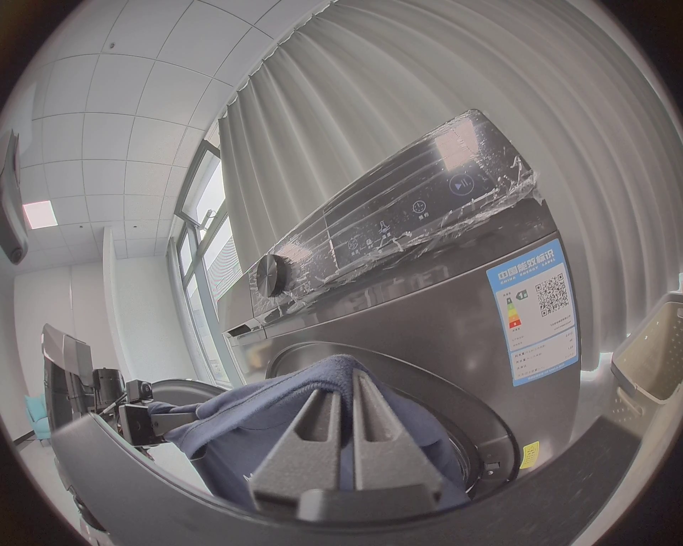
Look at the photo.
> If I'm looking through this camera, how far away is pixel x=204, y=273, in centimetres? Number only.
203.7
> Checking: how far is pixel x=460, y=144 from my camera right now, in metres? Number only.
0.113
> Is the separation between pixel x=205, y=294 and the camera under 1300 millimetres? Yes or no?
no
